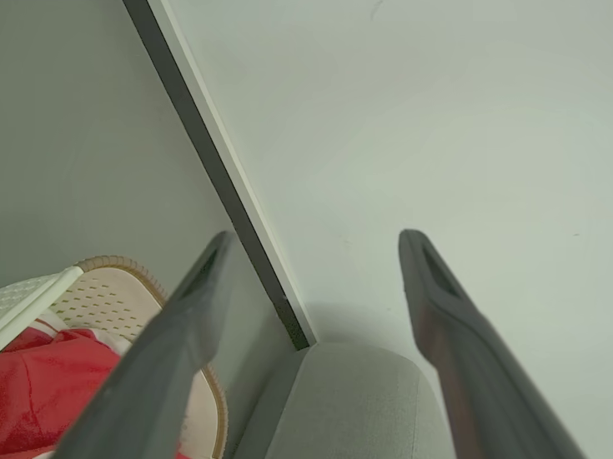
How much deeper does the seat @ x=354, y=423 sit in the image than the red clothing @ x=22, y=397 (mm)?
265 mm
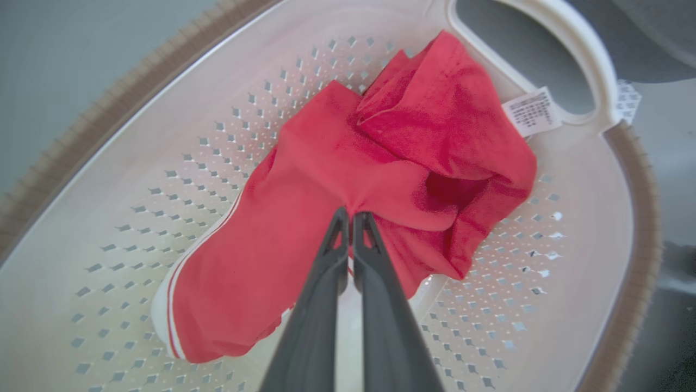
How much deeper does the spot at pixel x=616, y=53 sit in the image than the spot at pixel x=150, y=179 (mm)?
75 mm
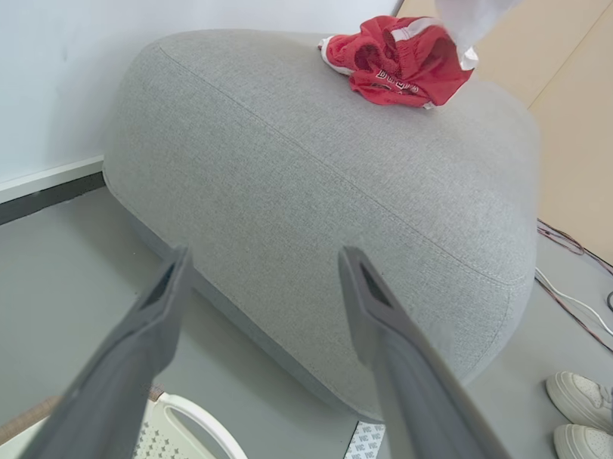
How much deeper does the spot at pixel x=311, y=13 sit in the image than the seat @ x=306, y=172 (mm)?
534 mm
